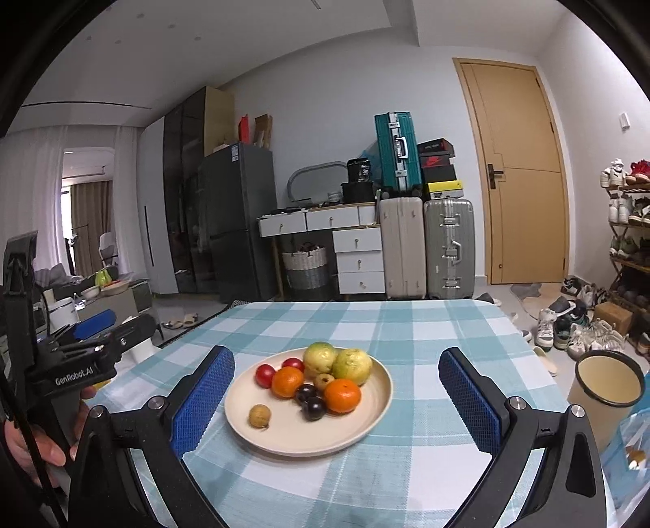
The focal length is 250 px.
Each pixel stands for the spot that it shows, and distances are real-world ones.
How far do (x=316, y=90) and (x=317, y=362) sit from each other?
2.586 meters

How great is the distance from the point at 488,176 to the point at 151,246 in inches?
149.53

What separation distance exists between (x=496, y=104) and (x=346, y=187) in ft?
5.500

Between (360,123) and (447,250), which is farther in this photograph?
(360,123)

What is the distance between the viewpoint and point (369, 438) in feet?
0.704

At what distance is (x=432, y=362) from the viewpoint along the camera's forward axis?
0.329m

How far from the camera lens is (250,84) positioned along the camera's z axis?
2.090 m

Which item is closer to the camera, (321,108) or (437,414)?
(437,414)

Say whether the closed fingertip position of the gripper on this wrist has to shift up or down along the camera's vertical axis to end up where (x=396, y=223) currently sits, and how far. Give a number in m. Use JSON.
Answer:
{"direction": "up", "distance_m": 0.424}

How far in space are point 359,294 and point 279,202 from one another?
124.9cm

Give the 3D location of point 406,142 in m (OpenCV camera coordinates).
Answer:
(0.481, -0.961, 1.485)

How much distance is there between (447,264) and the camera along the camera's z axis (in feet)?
5.076

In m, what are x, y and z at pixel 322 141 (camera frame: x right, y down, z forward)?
(-0.131, -1.308, 2.070)

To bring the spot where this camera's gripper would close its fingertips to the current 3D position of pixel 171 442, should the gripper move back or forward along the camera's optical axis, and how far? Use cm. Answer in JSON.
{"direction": "back", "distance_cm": 7.9}

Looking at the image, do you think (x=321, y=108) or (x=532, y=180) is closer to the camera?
(x=532, y=180)

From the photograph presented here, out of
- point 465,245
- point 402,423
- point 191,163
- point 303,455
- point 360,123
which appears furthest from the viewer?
point 191,163

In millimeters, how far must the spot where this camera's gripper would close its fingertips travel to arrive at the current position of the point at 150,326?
153

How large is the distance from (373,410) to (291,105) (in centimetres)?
269.5

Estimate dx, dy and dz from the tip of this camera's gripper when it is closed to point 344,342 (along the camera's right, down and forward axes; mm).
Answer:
(12, 70, 293)

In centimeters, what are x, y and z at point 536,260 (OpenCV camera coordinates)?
(182.7, -18.8, 173.9)

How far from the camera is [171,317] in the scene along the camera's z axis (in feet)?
6.360

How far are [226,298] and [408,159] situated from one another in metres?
1.970

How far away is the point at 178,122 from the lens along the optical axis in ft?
6.526

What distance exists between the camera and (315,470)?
0.179m

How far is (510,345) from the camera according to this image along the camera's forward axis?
32.0 cm

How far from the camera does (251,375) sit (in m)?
0.311

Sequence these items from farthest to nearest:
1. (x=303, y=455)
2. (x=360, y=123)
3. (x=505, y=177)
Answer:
(x=360, y=123)
(x=505, y=177)
(x=303, y=455)
